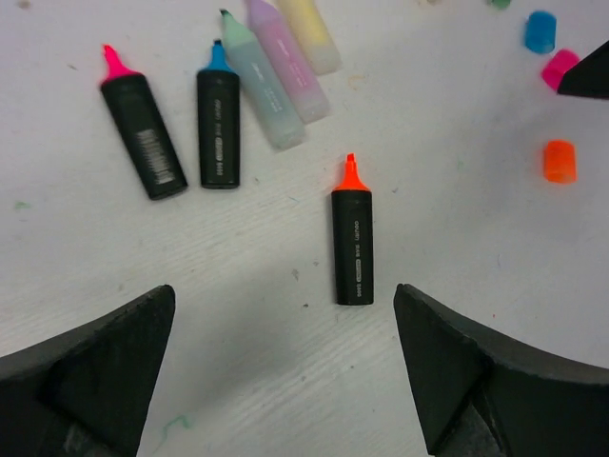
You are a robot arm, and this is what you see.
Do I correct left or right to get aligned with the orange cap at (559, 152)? right
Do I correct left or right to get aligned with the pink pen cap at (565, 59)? right
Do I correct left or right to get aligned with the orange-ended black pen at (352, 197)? right
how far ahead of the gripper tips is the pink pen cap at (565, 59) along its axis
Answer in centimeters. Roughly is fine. 25 centimeters
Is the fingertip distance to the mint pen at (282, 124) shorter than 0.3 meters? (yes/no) yes
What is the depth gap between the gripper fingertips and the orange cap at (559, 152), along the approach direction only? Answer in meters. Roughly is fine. 0.16 meters
